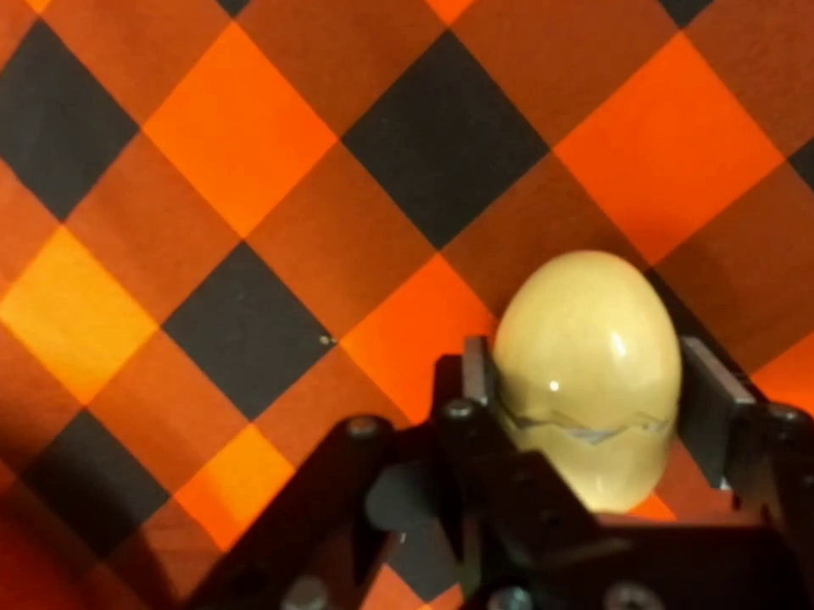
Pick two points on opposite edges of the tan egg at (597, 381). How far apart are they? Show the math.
Physical size ≈ 4.2 cm
Opposite edges: (500, 381), (680, 381)
Apparent size = 680 - 500 = 180 px
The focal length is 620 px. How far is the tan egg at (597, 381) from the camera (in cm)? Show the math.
Depth = focal length × physical size / apparent size = 620 × 4.2 / 180 = 14.5 cm
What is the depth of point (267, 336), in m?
0.188
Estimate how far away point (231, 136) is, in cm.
17.4
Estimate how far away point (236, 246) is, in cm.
18.3
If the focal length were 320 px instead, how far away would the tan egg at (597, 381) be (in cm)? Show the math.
Depth = focal length × physical size / apparent size = 320 × 4.2 / 180 = 7.5 cm
